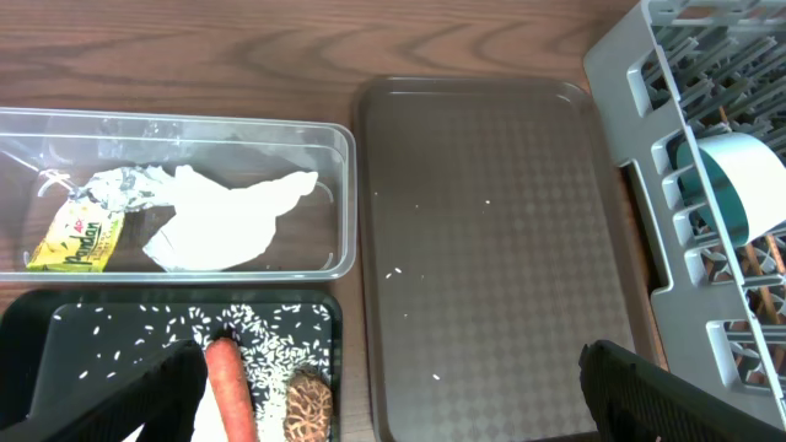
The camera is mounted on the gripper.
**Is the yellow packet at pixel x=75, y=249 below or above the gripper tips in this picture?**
Above.

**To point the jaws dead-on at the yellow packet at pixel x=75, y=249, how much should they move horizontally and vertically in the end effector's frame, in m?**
0.265m left, 0.093m down.

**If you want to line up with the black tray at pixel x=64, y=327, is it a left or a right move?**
Left.

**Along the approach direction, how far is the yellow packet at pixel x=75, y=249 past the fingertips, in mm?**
About 211mm.

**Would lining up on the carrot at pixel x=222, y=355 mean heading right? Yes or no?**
No.

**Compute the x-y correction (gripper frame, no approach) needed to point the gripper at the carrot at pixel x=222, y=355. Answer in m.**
0.148m left, 0.180m down.

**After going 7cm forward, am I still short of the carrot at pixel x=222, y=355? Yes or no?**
Yes.

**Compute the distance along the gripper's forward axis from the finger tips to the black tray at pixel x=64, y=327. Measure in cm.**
About 20.3cm.

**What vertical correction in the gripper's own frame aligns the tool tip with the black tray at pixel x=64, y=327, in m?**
0.168m down.

